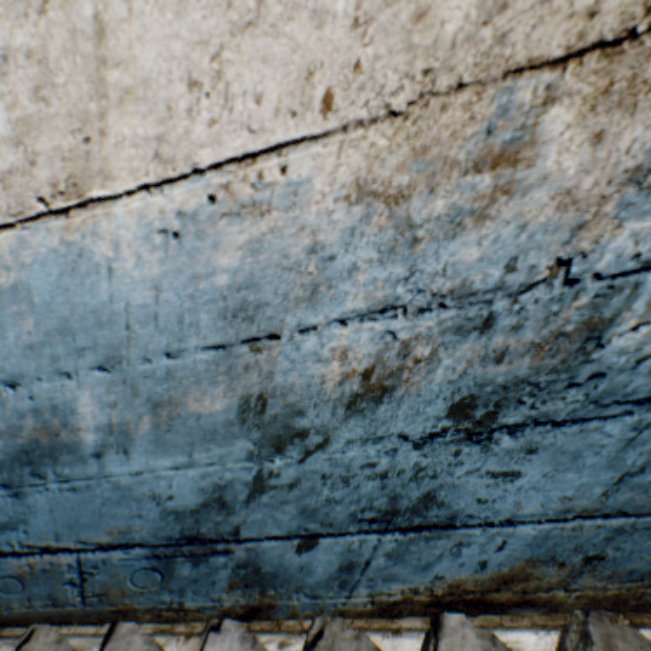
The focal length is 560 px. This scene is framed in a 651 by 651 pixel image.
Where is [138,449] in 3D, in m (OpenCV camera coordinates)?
(-0.33, 0.22, 1.14)

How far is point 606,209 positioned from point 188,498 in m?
0.98

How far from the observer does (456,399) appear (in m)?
0.86

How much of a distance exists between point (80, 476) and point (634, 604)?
1.15 m

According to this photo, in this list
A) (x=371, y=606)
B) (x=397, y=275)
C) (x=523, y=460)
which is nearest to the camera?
(x=397, y=275)

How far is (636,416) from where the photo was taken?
2.61 ft

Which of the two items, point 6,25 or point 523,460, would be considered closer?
point 6,25

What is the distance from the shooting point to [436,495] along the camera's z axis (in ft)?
3.42

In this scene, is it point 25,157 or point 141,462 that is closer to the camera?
point 25,157

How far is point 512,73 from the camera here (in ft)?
1.67

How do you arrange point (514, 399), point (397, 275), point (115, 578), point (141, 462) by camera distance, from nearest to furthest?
point (397, 275) → point (514, 399) → point (141, 462) → point (115, 578)

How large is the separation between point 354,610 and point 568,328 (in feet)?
3.28

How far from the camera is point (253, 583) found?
1440 mm

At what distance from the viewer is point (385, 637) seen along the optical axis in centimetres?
143

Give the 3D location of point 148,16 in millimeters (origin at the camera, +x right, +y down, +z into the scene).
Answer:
(-180, -320, 564)

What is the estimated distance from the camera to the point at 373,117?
578mm

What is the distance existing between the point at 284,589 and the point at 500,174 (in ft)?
3.83

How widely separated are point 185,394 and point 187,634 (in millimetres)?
976

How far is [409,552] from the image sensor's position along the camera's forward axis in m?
1.20

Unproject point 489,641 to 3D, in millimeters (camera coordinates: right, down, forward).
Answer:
(373, 681, 1302)

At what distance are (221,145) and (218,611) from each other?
132 centimetres

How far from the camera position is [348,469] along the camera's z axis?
3.42ft

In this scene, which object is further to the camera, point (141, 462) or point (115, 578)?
point (115, 578)
